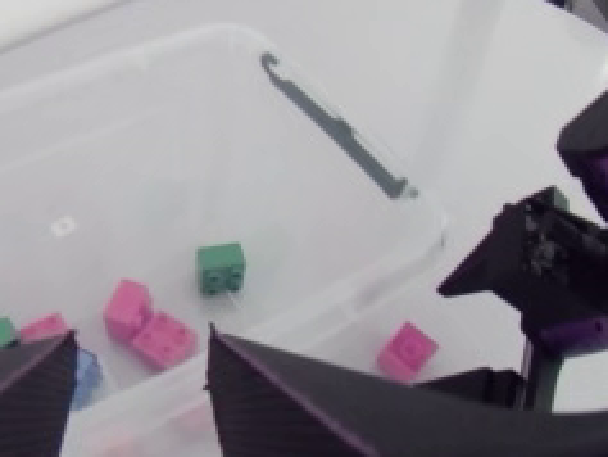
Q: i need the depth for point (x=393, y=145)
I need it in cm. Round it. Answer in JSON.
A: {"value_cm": 55}
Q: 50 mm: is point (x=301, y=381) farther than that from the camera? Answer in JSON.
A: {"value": true}
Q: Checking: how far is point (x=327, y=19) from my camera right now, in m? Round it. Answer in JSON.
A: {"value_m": 0.68}
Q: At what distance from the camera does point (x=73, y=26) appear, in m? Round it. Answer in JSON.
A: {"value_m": 0.61}
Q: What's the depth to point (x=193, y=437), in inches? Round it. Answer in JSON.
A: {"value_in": 14}
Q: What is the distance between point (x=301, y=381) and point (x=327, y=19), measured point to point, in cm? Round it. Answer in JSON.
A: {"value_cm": 67}
